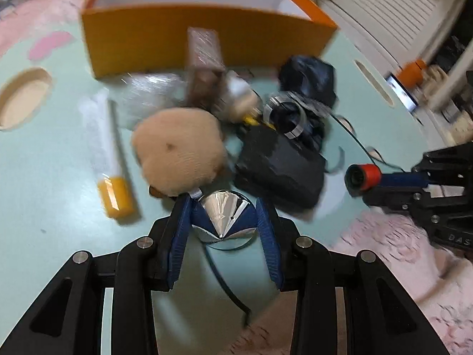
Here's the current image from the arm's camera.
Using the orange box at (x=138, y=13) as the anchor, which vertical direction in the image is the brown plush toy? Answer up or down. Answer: down
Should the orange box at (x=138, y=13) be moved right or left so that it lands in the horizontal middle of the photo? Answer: right
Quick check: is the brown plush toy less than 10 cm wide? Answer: yes
